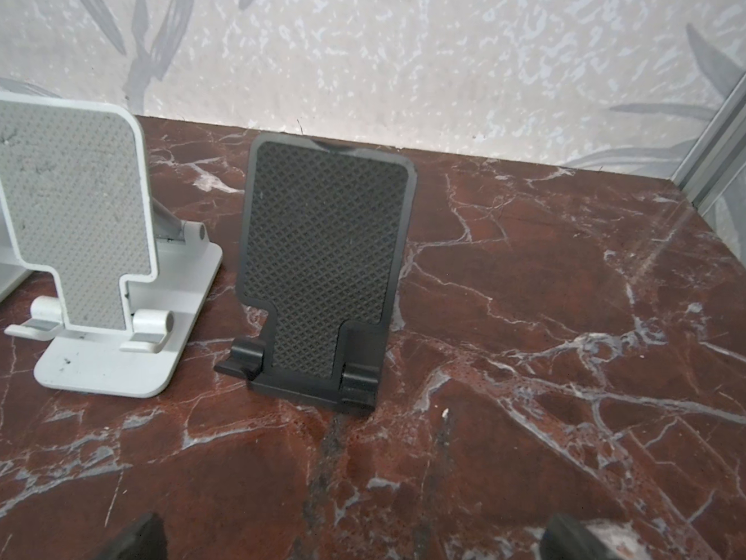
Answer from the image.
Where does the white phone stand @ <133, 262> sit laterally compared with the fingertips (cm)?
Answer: 10.1 centimeters to the left
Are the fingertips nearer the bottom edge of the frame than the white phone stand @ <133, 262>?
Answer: yes
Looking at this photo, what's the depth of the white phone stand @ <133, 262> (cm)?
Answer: 17.3 centimeters
